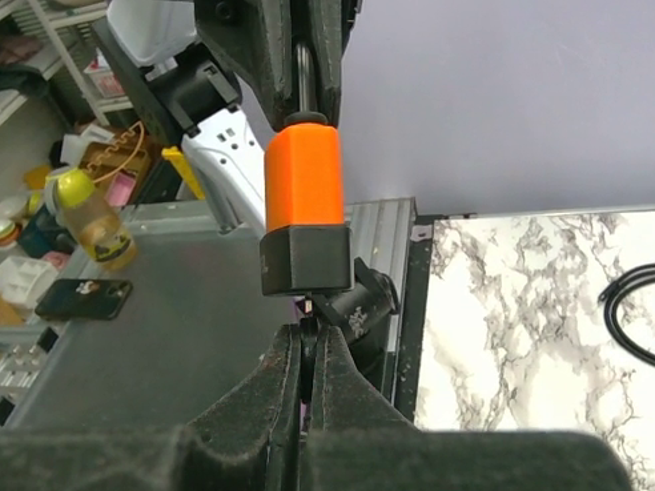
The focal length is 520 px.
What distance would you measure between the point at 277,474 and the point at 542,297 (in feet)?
2.010

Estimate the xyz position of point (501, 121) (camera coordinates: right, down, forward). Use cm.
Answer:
(22.7, -16.1, 68.4)

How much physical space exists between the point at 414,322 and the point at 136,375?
1.206ft

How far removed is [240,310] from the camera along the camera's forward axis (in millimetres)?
721

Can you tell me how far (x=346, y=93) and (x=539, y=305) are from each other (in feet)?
1.195

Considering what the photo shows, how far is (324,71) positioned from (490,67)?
1.848 feet

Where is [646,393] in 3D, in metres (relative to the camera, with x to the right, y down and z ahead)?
(0.316, 0.146, 0.502)

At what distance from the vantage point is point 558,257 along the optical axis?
0.654m

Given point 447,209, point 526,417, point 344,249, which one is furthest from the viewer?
point 447,209

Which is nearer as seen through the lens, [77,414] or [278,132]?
[278,132]

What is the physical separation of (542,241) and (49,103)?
8.760 feet

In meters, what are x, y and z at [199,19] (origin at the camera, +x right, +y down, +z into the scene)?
(-0.046, -0.080, 0.190)

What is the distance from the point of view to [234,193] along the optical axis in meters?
0.518

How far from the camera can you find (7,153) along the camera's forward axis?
240.2cm

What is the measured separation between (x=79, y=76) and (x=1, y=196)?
64.7 cm

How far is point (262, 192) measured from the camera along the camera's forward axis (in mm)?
511

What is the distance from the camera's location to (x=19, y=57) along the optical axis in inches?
93.46

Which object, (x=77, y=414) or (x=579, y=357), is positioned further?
(x=77, y=414)

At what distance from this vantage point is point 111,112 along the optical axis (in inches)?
93.75

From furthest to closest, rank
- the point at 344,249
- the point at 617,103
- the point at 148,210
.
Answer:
the point at 148,210 > the point at 617,103 > the point at 344,249

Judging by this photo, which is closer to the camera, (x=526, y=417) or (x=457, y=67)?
(x=526, y=417)

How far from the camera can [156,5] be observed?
1.308 ft

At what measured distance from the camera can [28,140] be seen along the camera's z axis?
2.518 meters
